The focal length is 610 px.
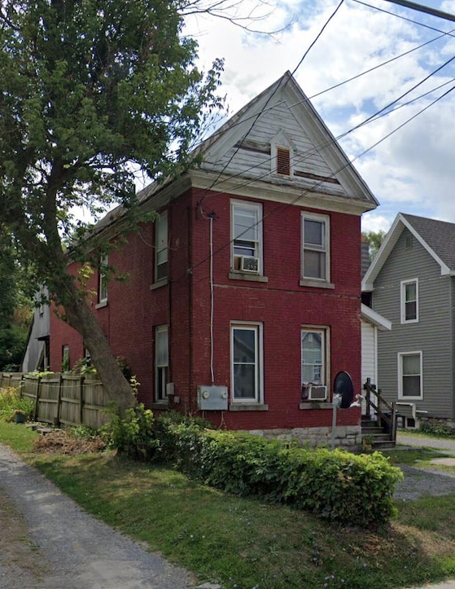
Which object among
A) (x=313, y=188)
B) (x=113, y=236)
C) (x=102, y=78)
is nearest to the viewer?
(x=102, y=78)

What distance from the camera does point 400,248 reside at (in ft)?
85.5

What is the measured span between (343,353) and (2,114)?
962 cm

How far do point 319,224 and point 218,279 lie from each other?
344cm

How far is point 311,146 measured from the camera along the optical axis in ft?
51.9

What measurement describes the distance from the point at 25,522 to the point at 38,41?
847 cm

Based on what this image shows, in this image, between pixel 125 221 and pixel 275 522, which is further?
pixel 125 221

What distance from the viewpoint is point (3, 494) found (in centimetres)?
991

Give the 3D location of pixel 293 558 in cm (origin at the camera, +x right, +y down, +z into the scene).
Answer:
(70, 279, 652)

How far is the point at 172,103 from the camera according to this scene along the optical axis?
12075mm

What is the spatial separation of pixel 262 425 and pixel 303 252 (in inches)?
173

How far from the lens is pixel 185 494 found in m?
9.22

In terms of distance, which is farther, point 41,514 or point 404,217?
point 404,217

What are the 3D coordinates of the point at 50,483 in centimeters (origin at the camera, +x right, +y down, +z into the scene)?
(-315, 335, 1092)

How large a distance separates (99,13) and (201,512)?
31.7 ft

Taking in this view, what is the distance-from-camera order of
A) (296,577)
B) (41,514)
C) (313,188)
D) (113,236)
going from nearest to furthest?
(296,577) < (41,514) < (313,188) < (113,236)

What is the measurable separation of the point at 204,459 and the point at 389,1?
732cm

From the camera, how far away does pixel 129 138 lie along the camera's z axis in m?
11.9

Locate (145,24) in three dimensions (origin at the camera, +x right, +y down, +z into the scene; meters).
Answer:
(-1.60, -5.27, 11.95)

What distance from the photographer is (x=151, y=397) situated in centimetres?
1556

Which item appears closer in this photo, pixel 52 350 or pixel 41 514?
pixel 41 514

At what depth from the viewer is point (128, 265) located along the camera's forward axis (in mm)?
17380

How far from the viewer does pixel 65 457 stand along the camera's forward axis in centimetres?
1322
